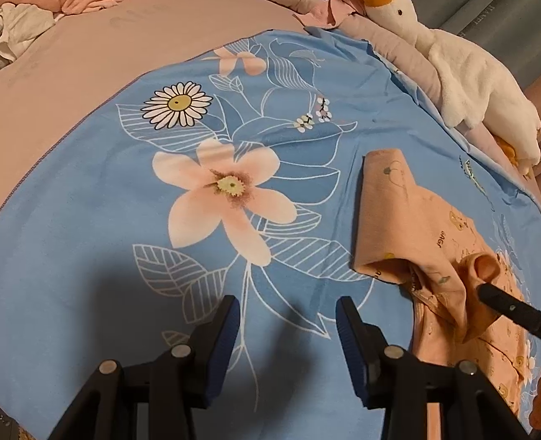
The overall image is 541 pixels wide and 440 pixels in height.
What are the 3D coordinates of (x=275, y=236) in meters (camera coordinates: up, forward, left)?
(-0.011, 0.177, -0.004)

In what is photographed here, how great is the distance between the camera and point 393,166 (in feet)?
0.722

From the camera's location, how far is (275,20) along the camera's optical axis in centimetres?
39.3

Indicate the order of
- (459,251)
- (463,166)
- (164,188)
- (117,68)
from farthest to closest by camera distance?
1. (463,166)
2. (459,251)
3. (117,68)
4. (164,188)

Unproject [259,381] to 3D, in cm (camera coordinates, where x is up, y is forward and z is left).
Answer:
(-9.2, 12.7, 0.8)

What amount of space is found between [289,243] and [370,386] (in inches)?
4.87

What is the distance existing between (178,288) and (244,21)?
43.2cm

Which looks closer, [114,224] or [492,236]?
[114,224]

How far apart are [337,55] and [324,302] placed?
412mm

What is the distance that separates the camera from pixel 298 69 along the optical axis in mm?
291

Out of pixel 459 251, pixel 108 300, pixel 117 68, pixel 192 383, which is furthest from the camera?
pixel 459 251

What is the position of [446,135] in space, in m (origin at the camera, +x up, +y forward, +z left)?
(0.194, 0.445, -0.377)

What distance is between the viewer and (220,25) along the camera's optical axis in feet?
1.013

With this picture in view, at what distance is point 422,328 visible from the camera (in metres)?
0.183

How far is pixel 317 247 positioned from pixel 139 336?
0.439 ft

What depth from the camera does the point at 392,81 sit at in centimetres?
44.8

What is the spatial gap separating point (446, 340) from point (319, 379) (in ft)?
0.488

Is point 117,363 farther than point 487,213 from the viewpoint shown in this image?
No

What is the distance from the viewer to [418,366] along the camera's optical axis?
0.059 meters

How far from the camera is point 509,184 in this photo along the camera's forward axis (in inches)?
17.94

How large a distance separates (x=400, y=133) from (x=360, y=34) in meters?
0.339

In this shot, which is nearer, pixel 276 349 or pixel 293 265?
pixel 276 349

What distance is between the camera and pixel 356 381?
70 millimetres
